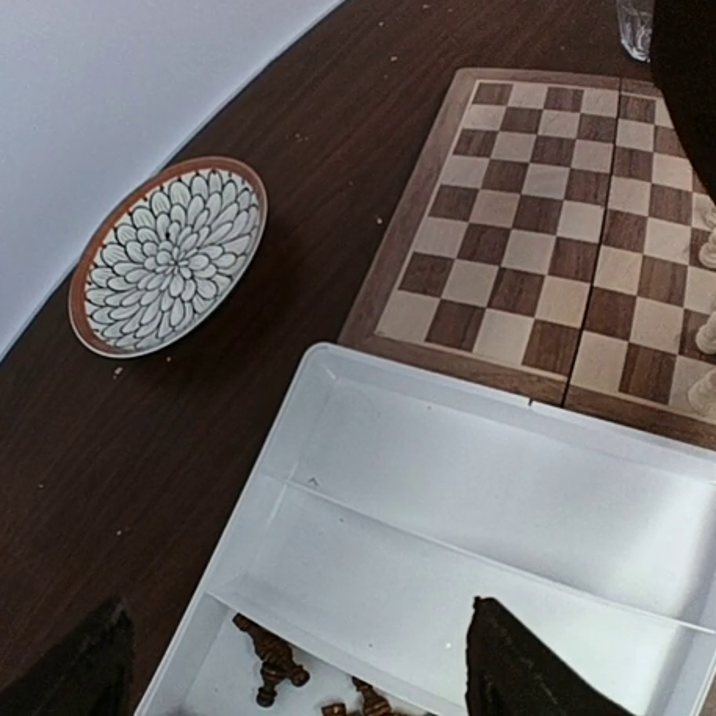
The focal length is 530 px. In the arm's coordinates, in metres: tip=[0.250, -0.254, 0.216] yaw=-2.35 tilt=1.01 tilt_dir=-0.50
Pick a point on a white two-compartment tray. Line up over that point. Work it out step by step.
White two-compartment tray: pixel (409, 492)
Where the gripper would land: (448, 626)
Gap right in the image ≈ -0.017 m
Gap up in the image ≈ 0.079 m
Image right, in the arm's axes = (cos(yaw), sin(yaw)) = (cos(-2.35), sin(-2.35)) = (-0.703, -0.711)
Image up, in the arm's axes = (-sin(yaw), cos(yaw)) = (0.711, -0.703)
Move = gap right · image right + gap up · image up = -0.017 · (-0.703, -0.711) + 0.079 · (0.711, -0.703) = (0.068, -0.043) m
Target = tip + move = (0.250, -0.254) + (0.068, -0.043) = (0.318, -0.297) m
Length of the move = √(0.068² + (-0.043)²) = 0.080 m
Already lined up (within 0.02 m)? 0.080 ≥ 0.02, so no
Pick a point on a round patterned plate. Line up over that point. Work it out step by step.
Round patterned plate: pixel (176, 246)
Where the gripper would land: (448, 626)
Gap right in the image ≈ -0.202 m
Gap up in the image ≈ 0.318 m
Image right, in the arm's axes = (cos(yaw), sin(yaw)) = (cos(-2.35), sin(-2.35)) = (-0.703, -0.711)
Image up, in the arm's axes = (-sin(yaw), cos(yaw)) = (0.711, -0.703)
Move = gap right · image right + gap up · image up = -0.202 · (-0.703, -0.711) + 0.318 · (0.711, -0.703) = (0.368, -0.080) m
Target = tip + move = (0.250, -0.254) + (0.368, -0.080) = (0.618, -0.334) m
Length of the move = √(0.368² + (-0.080)²) = 0.377 m
Already lined up (within 0.02 m)? 0.377 ≥ 0.02, so no
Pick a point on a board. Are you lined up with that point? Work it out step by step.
Board: pixel (538, 273)
Where the gripper would land: (448, 626)
Gap right in the image ≈ 0.082 m
Gap up in the image ≈ 0.190 m
Image right, in the arm's axes = (cos(yaw), sin(yaw)) = (cos(-2.35), sin(-2.35)) = (-0.703, -0.711)
Image up, in the arm's axes = (-sin(yaw), cos(yaw)) = (0.711, -0.703)
Move = gap right · image right + gap up · image up = 0.082 · (-0.703, -0.711) + 0.190 · (0.711, -0.703) = (0.077, -0.192) m
Target = tip + move = (0.250, -0.254) + (0.077, -0.192) = (0.327, -0.446) m
Length of the move = √(0.077² + (-0.192)²) = 0.207 m
Lined up (within 0.02 m)? 0.207 ≥ 0.02, so no
